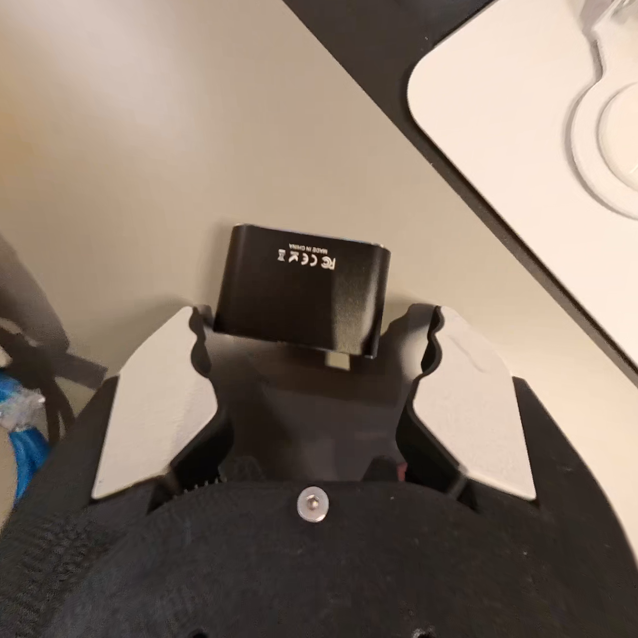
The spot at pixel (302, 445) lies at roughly 13 cm from the camera.
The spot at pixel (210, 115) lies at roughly 15 cm from the camera.
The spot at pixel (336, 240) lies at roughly 12 cm from the camera.
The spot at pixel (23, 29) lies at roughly 15 cm from the camera.
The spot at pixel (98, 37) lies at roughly 15 cm from the camera.
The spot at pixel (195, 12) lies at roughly 15 cm from the camera.
